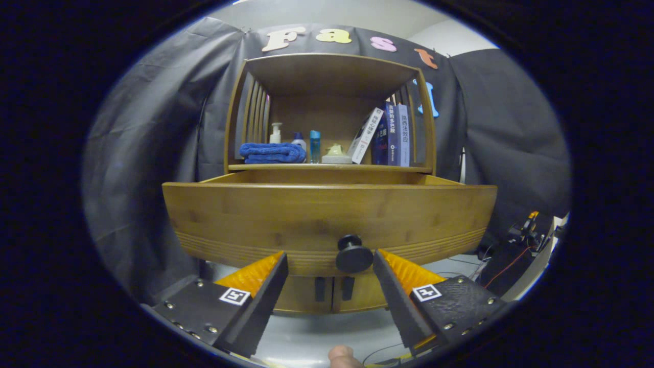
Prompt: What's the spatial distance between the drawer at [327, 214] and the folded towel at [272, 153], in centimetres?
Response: 33 centimetres

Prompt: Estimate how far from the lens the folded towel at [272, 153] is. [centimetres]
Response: 41 centimetres

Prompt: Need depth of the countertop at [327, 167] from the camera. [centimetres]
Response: 38 centimetres

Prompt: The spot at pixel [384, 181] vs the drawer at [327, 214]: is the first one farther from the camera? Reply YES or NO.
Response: YES

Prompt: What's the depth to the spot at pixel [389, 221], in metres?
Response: 0.15 metres

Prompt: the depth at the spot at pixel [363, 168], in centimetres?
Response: 39 centimetres

